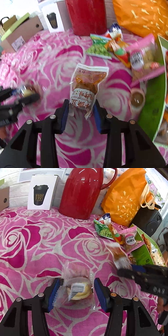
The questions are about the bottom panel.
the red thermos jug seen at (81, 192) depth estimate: 212mm.
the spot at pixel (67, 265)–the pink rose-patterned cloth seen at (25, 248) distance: 91mm.
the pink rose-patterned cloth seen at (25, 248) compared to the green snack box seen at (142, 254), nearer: The pink rose-patterned cloth.
